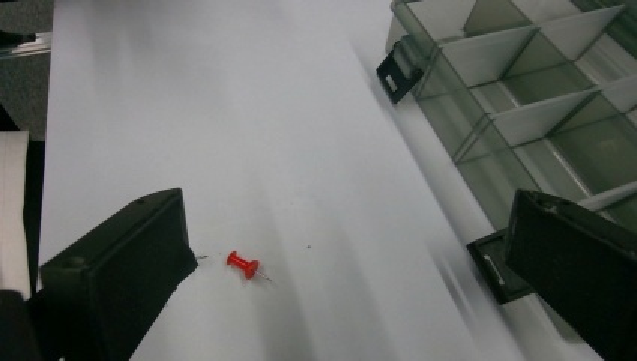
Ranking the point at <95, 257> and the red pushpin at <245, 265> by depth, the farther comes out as the red pushpin at <245, 265>.
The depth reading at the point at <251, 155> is eighteen centimetres.
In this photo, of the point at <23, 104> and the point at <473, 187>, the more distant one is the point at <23, 104>.
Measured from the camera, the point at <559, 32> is nineteen centimetres away.
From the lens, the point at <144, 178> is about seventeen centimetres away.
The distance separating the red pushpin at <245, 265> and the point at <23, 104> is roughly one hundred seven centimetres.
